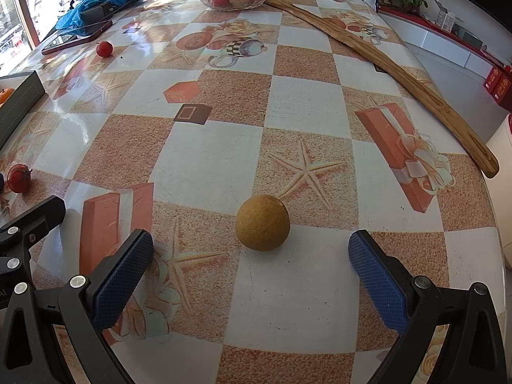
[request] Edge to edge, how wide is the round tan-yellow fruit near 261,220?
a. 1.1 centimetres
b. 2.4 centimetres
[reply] b
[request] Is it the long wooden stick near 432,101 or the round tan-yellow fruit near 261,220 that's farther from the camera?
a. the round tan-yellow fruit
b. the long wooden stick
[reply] b
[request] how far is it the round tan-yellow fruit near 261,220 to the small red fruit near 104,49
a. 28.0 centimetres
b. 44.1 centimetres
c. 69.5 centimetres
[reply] a
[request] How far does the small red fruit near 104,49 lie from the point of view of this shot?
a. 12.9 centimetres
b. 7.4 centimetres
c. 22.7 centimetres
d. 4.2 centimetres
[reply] c
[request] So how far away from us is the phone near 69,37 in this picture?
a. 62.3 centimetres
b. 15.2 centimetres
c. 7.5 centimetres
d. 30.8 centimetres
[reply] d
